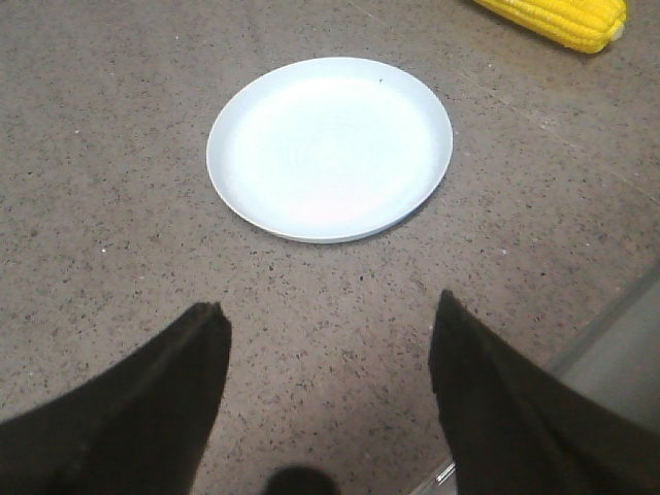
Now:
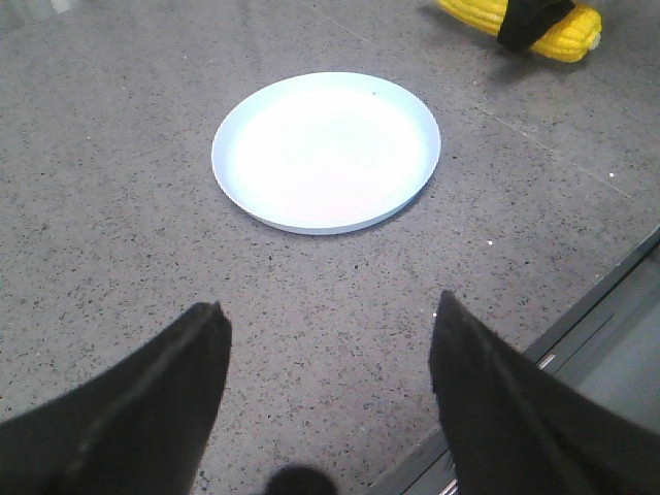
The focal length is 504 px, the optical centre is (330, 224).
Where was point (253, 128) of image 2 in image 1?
[250, 120]
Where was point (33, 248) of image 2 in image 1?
[23, 255]
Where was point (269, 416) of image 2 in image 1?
[271, 441]
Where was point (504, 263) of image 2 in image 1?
[519, 275]
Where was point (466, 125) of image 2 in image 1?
[479, 116]
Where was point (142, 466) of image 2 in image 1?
on the gripper
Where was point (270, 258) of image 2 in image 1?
[271, 268]
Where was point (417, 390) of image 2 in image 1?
[424, 415]
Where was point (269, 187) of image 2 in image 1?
[269, 187]
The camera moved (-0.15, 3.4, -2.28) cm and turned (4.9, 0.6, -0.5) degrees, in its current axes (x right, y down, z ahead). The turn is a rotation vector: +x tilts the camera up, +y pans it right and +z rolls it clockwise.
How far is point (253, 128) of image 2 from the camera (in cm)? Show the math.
Same point in image 1: (250, 120)
Lens distortion: small
Corrected for the turn = (250, 120) rotated by (-4.9, -0.6, 0.5) degrees = (246, 163)
Disparity in y = 163 − 128 = 35 px
Pixels from centre = 163 − 224 = -61 px
Depth = (focal length × move down − pixels from centre × move ahead) ÷ disparity = (504 × 3.4 − (-61) × (-2.28)) ÷ 35 = (1713.6 − 139.08) ÷ 35 = 1574.52 ÷ 35 = 45.0 cm
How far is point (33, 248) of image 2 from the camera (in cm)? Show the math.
Same point in image 1: (23, 255)
Lens distortion: small
Corrected for the turn = (23, 255) rotated by (-4.9, -0.6, 0.5) degrees = (13, 296)
Disparity in y = 296 − 248 = 48 px
Pixels from centre = 296 − 224 = 72 px
Depth = (focal length × move down − pixels from centre × move ahead) ÷ disparity = (504 × 3.4 − 72 × (-2.28)) ÷ 48 = (1713.6 − (-164.16)) ÷ 48 = 1877.76 ÷ 48 = 39.1 cm
